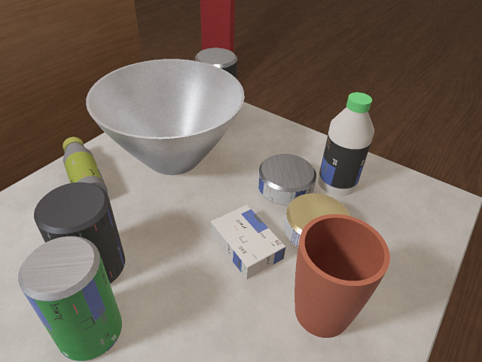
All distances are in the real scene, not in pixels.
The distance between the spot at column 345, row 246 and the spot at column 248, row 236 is 0.13m.
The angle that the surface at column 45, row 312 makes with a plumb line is 0°.
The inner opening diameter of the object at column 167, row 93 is 0.21m.
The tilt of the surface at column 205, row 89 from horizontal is 62°.
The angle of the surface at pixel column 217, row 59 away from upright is 90°.
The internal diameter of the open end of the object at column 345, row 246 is 0.07m.
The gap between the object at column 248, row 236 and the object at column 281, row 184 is 0.04m.
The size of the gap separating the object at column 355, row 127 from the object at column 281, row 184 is 0.01m.
